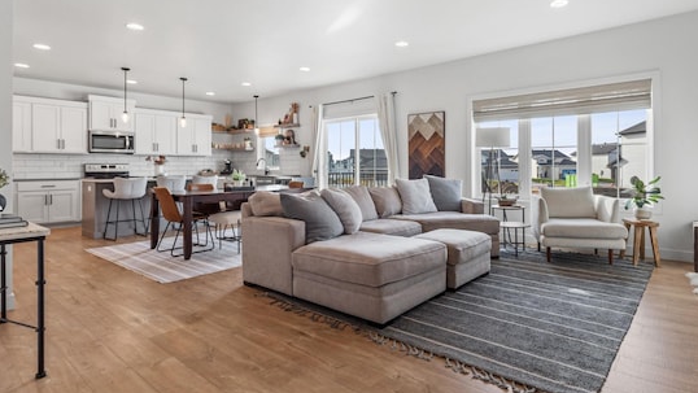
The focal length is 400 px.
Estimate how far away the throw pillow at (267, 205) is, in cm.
351.4
